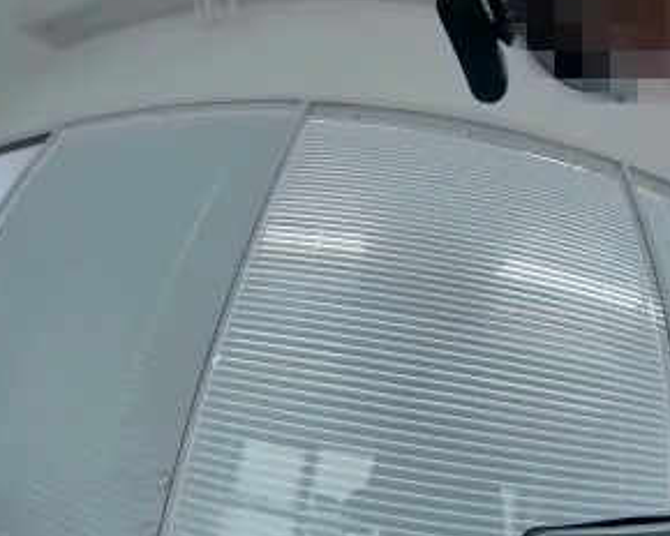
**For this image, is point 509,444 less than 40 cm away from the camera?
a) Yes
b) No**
b

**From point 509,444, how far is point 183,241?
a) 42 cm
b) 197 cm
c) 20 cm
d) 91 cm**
d

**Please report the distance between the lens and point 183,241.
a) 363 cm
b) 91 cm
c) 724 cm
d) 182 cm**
b

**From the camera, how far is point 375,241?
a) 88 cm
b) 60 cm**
a

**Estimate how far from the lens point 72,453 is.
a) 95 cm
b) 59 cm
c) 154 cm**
b

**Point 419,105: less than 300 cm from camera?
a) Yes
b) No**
a

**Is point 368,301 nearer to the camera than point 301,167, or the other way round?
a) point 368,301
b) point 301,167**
a

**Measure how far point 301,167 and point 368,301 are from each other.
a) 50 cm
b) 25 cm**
a

